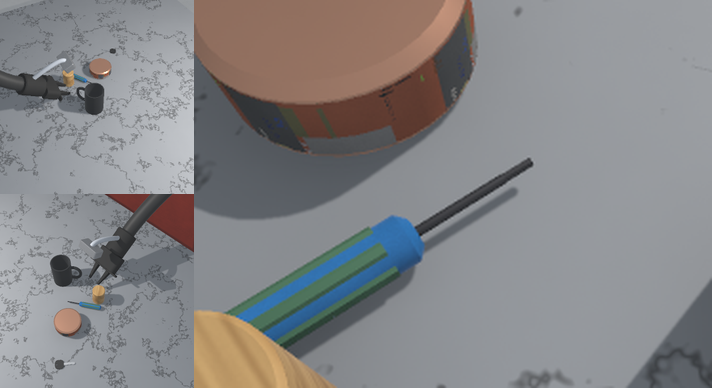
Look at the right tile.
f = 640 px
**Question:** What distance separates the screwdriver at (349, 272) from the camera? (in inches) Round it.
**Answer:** 7 inches.

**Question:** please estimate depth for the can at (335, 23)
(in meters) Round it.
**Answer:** 0.19 meters.

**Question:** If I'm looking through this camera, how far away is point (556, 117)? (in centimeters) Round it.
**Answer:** 21 centimeters.

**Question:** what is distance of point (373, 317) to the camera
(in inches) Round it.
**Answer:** 7 inches.

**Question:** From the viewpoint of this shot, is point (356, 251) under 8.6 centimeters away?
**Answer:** No.

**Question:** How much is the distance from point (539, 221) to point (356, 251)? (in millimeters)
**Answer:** 54 millimeters.

